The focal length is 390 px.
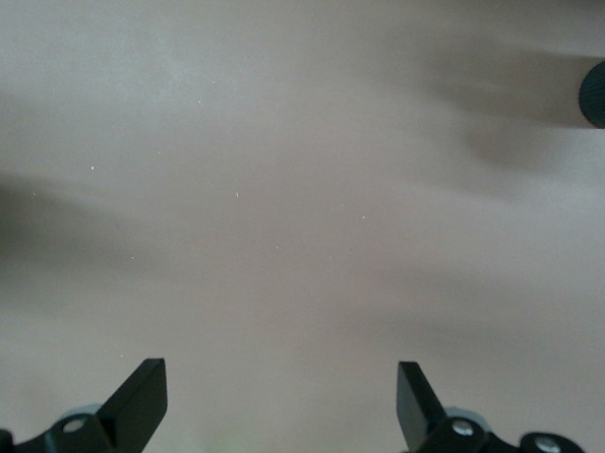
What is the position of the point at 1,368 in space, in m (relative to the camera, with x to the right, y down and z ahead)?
(-0.502, 0.237, 0.662)

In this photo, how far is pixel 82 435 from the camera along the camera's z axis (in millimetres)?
103

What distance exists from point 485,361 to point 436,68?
0.46m

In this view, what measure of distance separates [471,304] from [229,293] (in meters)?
0.38

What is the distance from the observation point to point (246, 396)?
0.65 m

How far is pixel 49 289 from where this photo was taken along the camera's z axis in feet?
2.08

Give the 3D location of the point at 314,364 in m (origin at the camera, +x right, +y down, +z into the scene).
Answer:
(0.020, 0.222, 0.633)

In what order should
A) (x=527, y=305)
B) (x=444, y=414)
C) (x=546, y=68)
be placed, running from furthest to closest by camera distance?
1. (x=527, y=305)
2. (x=546, y=68)
3. (x=444, y=414)

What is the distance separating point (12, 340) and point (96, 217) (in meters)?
0.26

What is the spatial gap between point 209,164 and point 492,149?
1.355ft

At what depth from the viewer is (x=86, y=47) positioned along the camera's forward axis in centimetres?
56.5

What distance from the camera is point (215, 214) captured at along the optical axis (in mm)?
598

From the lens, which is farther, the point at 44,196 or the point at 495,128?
the point at 44,196

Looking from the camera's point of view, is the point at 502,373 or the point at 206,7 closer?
the point at 206,7

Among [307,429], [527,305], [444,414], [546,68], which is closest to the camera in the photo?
[444,414]

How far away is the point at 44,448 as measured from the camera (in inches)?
3.90

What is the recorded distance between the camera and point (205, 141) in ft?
1.90

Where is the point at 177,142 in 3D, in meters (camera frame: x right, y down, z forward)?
(-0.184, -0.123, 0.582)

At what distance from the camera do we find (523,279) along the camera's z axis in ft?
1.94

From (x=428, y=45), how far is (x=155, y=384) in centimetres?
55.4

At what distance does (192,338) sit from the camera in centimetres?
63.6

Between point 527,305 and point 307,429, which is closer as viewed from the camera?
point 527,305

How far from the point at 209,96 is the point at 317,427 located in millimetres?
552
